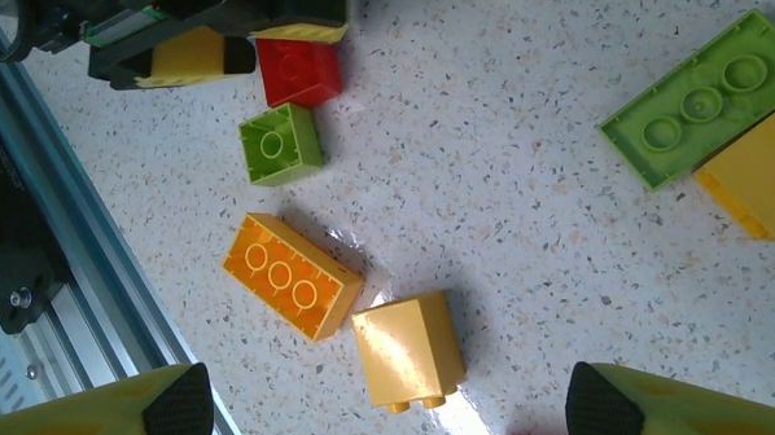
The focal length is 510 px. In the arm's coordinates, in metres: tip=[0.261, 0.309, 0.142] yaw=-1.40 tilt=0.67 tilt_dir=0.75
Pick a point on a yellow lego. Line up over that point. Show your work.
Yellow lego: at (407, 343)
Going straight down, the gripper lands at: (513, 306)
Offset right in the picture ≈ -0.037 m
Offset up in the picture ≈ -0.012 m
Picture right, in the arm's axes = (cos(yaw), sin(yaw)) = (cos(-1.40), sin(-1.40)) = (0.170, -0.985)
Picture up, in the arm's axes = (-sin(yaw), cos(yaw)) = (0.985, 0.170)
Move = offset right × picture right + offset up × picture up = -0.037 × (0.170, -0.985) + (-0.012) × (0.985, 0.170) = (-0.018, 0.034) m
New position = tip + move = (0.261, 0.309) + (-0.018, 0.034) = (0.243, 0.343) m
Length of the move = √((-0.018)² + 0.034²) = 0.038 m
Lined up before moving (within 0.02 m)? 0.038 ≥ 0.02, so no
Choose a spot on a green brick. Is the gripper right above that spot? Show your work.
Green brick: at (280, 143)
Going straight down, the gripper lands at: (513, 306)
Offset right in the picture ≈ -0.107 m
Offset up in the picture ≈ 0.077 m
Picture right, in the arm's axes = (cos(yaw), sin(yaw)) = (cos(-1.40), sin(-1.40)) = (0.170, -0.985)
Picture up, in the arm's axes = (-sin(yaw), cos(yaw)) = (0.985, 0.170)
Move = offset right × picture right + offset up × picture up = -0.107 × (0.170, -0.985) + 0.077 × (0.985, 0.170) = (0.058, 0.118) m
New position = tip + move = (0.261, 0.309) + (0.058, 0.118) = (0.319, 0.427) m
Length of the move = √(0.058² + 0.118²) = 0.131 m
Lined up (within 0.02 m)? 0.131 ≥ 0.02, so no
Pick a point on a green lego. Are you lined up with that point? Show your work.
Green lego: at (738, 78)
Going straight down, the gripper lands at: (513, 306)
Offset right in the picture ≈ 0.082 m
Offset up in the picture ≈ 0.083 m
Picture right, in the arm's axes = (cos(yaw), sin(yaw)) = (cos(-1.40), sin(-1.40)) = (0.170, -0.985)
Picture up, in the arm's axes = (-sin(yaw), cos(yaw)) = (0.985, 0.170)
Move = offset right × picture right + offset up × picture up = 0.082 × (0.170, -0.985) + 0.083 × (0.985, 0.170) = (0.096, -0.067) m
New position = tip + move = (0.261, 0.309) + (0.096, -0.067) = (0.357, 0.242) m
Length of the move = √(0.096² + (-0.067)²) = 0.117 m
Lined up (within 0.02 m)? 0.117 ≥ 0.02, so no
